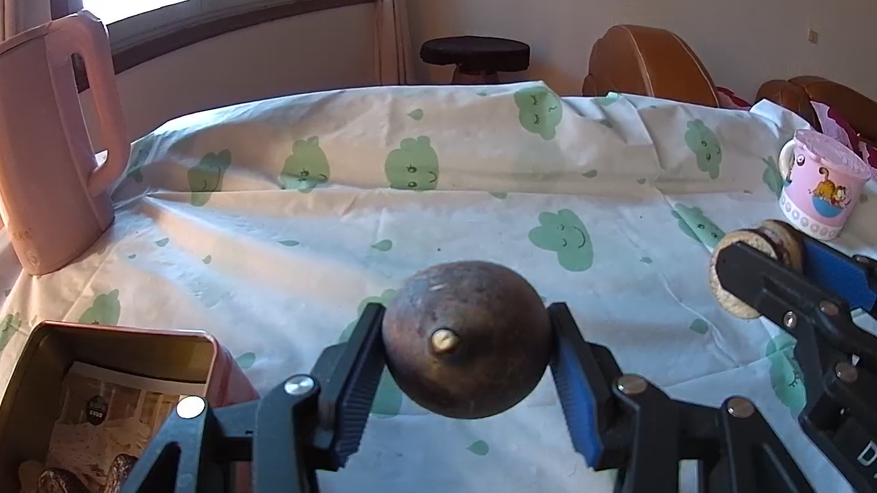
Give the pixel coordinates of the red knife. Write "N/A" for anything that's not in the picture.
N/A

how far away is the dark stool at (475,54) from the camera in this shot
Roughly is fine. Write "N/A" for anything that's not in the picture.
72 inches

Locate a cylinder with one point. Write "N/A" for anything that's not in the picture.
(776,238)

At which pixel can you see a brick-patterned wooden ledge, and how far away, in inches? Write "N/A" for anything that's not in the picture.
N/A

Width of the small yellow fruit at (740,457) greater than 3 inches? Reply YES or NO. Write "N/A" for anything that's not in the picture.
N/A

